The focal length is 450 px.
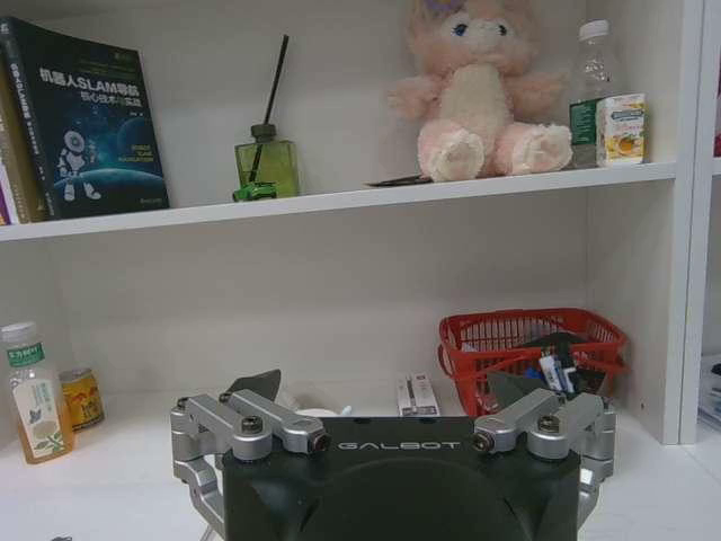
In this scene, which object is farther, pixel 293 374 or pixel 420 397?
pixel 293 374

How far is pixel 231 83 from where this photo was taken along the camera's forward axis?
72.7 cm

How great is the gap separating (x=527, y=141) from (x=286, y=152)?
0.363 meters

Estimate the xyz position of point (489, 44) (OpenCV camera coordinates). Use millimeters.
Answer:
(170, -310, 589)

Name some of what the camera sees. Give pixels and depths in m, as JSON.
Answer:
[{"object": "car", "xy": [256, 192], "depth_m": 0.563}]

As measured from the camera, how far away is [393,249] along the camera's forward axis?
763mm

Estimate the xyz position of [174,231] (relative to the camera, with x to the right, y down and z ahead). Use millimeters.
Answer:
(-294, -70, 691)

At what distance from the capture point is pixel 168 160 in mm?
759

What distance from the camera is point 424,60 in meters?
0.631

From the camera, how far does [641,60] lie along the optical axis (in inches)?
20.79

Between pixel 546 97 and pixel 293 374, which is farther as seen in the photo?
pixel 293 374

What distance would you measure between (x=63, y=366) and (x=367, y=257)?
614 mm

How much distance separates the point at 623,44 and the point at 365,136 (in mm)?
375

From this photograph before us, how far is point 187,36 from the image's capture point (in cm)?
71.5

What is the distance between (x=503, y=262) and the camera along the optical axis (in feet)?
2.471

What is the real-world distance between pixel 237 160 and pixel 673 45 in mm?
591

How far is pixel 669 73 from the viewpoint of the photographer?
478 mm
